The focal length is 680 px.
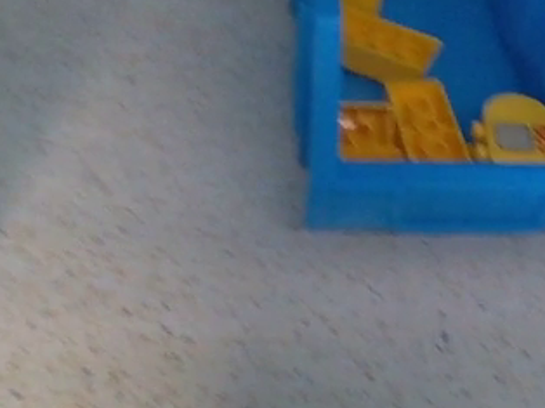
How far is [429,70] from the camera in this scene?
416 millimetres

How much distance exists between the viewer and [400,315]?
0.309 meters

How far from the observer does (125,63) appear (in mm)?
419

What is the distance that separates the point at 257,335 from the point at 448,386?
87 mm

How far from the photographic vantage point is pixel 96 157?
36.9cm

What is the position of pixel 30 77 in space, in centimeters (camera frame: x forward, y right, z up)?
(40.8, -13.8, 7.2)

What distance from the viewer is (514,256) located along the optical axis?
0.332 m

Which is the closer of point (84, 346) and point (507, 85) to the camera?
point (84, 346)

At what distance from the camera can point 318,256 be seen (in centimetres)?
33.0

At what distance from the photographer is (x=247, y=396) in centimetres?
28.2

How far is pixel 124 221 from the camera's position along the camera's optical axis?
341 mm

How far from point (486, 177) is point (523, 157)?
5.3 centimetres

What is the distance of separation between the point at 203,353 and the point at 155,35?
0.224 metres

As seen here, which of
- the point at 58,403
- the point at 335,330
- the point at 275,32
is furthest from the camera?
the point at 275,32

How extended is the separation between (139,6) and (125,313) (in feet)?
0.758

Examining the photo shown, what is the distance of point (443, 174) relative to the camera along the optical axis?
288 millimetres

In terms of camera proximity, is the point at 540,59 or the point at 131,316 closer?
the point at 131,316

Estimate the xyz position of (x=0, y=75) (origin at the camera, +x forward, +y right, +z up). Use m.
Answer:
(0.408, -0.155, 0.073)

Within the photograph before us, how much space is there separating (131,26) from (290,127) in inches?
5.18

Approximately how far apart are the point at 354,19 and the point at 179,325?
213mm

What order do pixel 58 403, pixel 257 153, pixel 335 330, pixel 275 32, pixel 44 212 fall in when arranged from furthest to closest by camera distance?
pixel 275 32 > pixel 257 153 > pixel 44 212 > pixel 335 330 > pixel 58 403

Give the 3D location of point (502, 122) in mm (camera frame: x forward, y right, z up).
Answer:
(345, 120, 42)

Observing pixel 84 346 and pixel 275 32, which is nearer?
pixel 84 346
